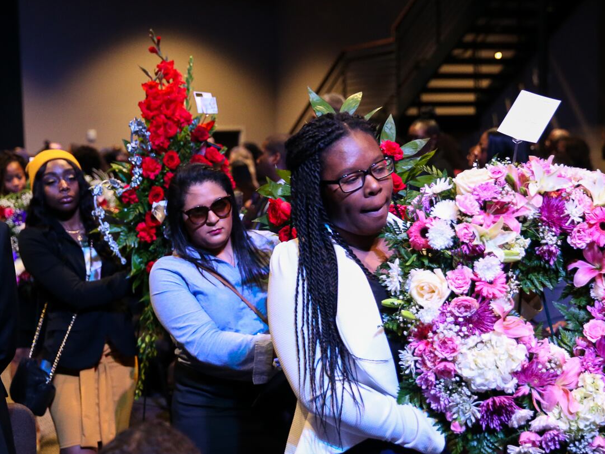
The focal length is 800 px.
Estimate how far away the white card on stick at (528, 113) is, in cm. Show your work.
Opposite edges: (542, 95), (515, 140)
True size ≈ 12.6 cm
Size in the image = √((542 − 515)² + (140 − 95)²) = 52 px
Distance from the camera = focal length × true size ÷ size in the image = 800 × 12.6 ÷ 52 = 193.8 cm
